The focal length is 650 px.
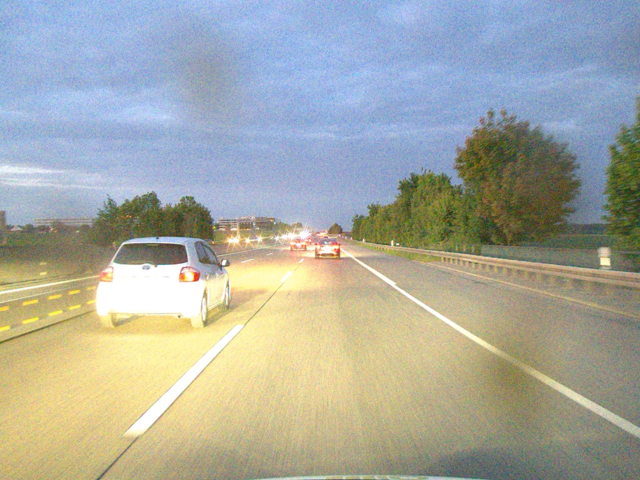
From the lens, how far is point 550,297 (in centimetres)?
1694

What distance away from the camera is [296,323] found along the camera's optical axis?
1180cm

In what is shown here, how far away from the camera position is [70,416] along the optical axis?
5.61 meters

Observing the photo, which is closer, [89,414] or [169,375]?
[89,414]

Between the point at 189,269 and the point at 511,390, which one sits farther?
the point at 189,269

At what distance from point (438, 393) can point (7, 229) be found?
2616 inches

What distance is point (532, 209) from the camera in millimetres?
37867

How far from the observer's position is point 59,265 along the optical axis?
23940 mm

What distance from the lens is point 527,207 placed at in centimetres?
3838

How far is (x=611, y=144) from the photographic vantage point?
34.6 m

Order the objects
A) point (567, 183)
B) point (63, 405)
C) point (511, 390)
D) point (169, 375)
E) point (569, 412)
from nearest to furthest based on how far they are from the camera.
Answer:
point (569, 412) → point (63, 405) → point (511, 390) → point (169, 375) → point (567, 183)

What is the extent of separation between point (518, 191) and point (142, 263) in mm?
31167

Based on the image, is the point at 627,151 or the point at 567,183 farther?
the point at 567,183

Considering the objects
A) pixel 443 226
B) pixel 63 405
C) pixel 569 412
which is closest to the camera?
pixel 569 412

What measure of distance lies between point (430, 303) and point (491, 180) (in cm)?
2617

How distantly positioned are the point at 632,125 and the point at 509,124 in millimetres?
7471

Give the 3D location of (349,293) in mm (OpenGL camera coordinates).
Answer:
(827, -1432, -18334)

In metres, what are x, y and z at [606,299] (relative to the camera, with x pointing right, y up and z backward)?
(6.67, -1.32, -14.85)

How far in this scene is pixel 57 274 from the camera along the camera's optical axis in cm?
2383

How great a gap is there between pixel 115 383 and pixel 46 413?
3.82 ft

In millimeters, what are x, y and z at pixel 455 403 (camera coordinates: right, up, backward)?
(1267, -1461, -6034)

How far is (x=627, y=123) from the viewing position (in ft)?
108

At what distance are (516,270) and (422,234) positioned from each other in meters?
35.9
